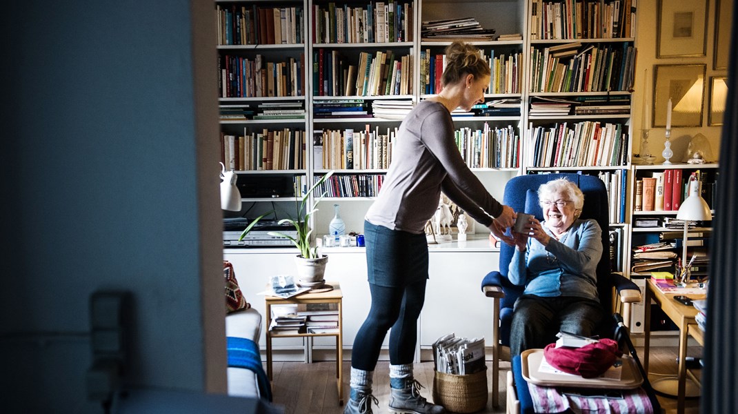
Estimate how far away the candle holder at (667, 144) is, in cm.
370.5
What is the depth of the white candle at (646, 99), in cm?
380.7
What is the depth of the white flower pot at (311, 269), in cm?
303.9
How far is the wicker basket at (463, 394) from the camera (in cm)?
280.1
